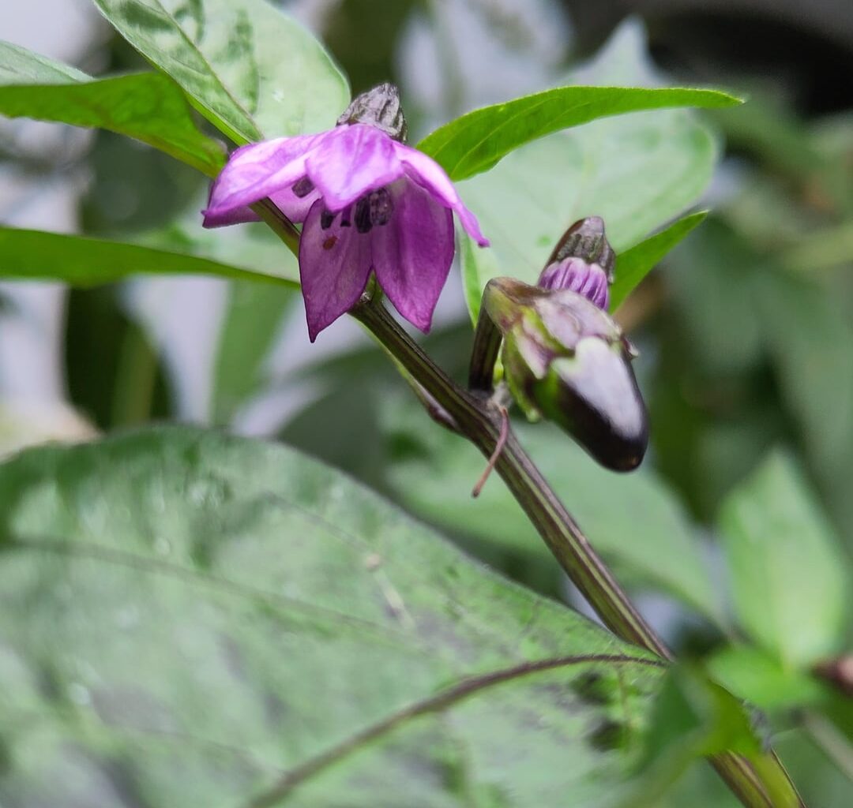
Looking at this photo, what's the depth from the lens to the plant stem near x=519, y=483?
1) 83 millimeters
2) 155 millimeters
1)
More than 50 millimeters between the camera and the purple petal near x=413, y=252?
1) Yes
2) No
1)
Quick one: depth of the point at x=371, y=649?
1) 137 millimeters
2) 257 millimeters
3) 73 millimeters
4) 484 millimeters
3)
